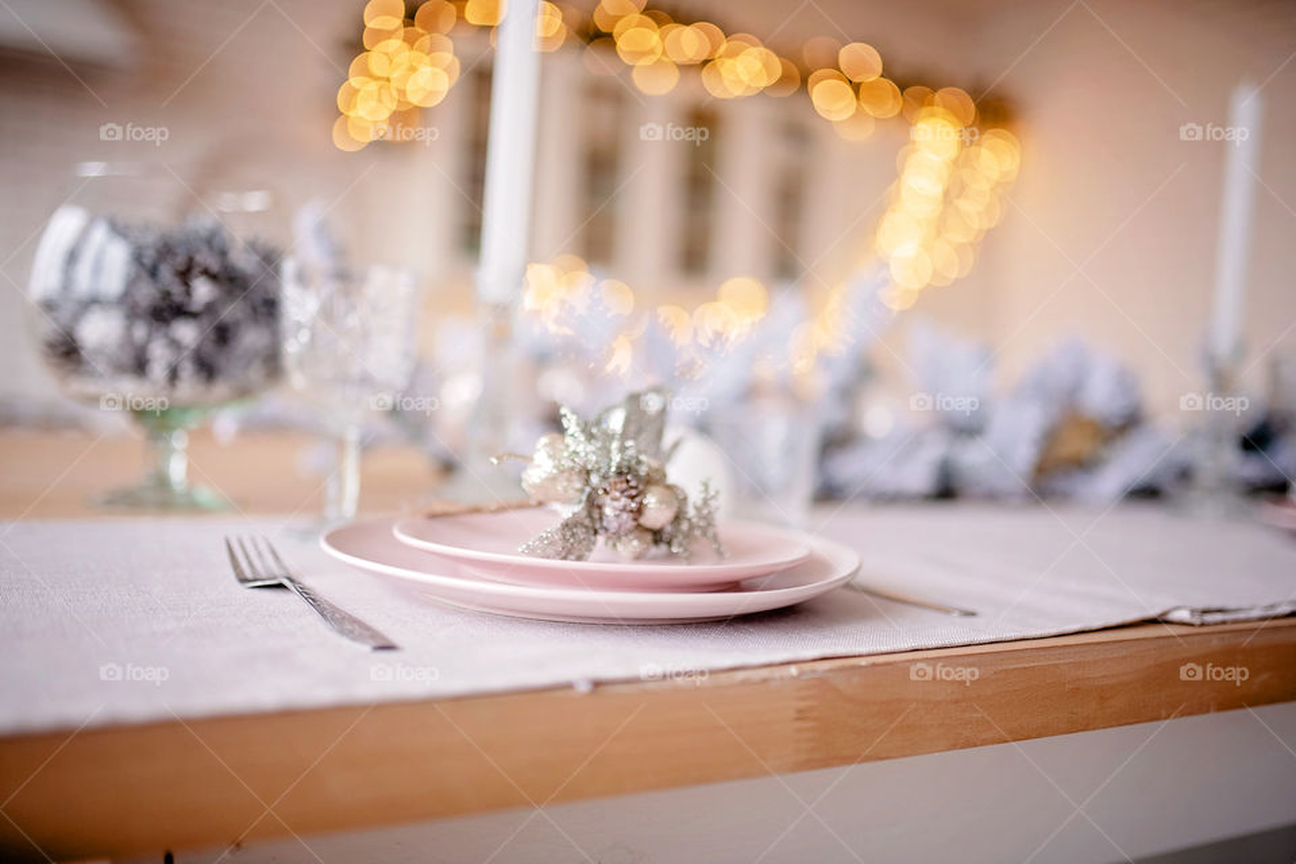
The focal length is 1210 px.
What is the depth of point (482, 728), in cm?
45.5
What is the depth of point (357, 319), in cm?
81.1
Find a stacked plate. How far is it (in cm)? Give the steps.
Location: (600, 578)
Edge pixels: (324, 550), (843, 582)
Apparent size = √((843 − 324)² + (582 − 550)²) = 520 px
Real size ≈ 24.4 cm
Distance = focal length × real size ÷ apparent size = 1210 × 24.4 ÷ 520 = 56.8 cm
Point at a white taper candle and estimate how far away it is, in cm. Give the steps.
Location: (1237, 220)
Edge pixels: (1223, 361), (1248, 85)
Apparent size = √((1248 − 1223)² + (361 − 85)²) = 277 px
Real size ≈ 27.7 cm
Distance = focal length × real size ÷ apparent size = 1210 × 27.7 ÷ 277 = 121.0 cm
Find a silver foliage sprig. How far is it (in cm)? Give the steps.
Location: (616, 485)
Edge pixels: (537, 452), (716, 528)
Apparent size = √((716 − 537)² + (528 − 452)²) = 194 px
Real size ≈ 10.0 cm
Distance = focal length × real size ÷ apparent size = 1210 × 10.0 ÷ 194 = 62.4 cm
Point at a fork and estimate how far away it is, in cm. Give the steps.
Location: (278, 575)
Edge pixels: (226, 542), (390, 648)
Apparent size = √((390 − 226)² + (648 − 542)²) = 195 px
Real size ≈ 9.8 cm
Distance = focal length × real size ÷ apparent size = 1210 × 9.8 ÷ 195 = 60.8 cm
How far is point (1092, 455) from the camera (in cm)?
119.3
